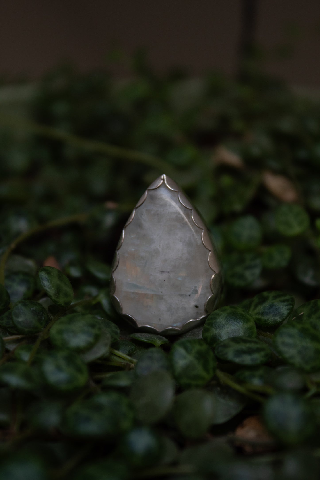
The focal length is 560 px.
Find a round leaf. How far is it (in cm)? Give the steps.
Pixel: (99, 416)
Edges: (62, 424), (132, 410)
Size in pixels = √((132 - 62)² + (424 - 410)²) = 71 px
Physical size ≈ 1.1 cm
Depth = focal length · physical size / size in pixels = 560 · 1.1 / 71 = 8.7 cm
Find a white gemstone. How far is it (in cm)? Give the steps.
Pixel: (165, 263)
Edges: (163, 175), (165, 332)
Size in pixels = √((165 - 163)² + (332 - 175)²) = 157 px
Physical size ≈ 3.1 cm
Depth = focal length · physical size / size in pixels = 560 · 3.1 / 157 = 11.1 cm
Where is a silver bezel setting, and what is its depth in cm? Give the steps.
Pixel: (211, 262)
Edges: (171, 334), (173, 182)
Size in pixels = √((173 - 171)² + (334 - 182)²) = 152 px
Physical size ≈ 3.1 cm
Depth = focal length · physical size / size in pixels = 560 · 3.1 / 152 = 11.4 cm
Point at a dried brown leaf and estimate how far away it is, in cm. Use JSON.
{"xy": [253, 436], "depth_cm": 9.9}
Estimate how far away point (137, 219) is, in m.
0.111
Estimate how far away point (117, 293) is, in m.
0.114
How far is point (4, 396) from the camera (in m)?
0.099
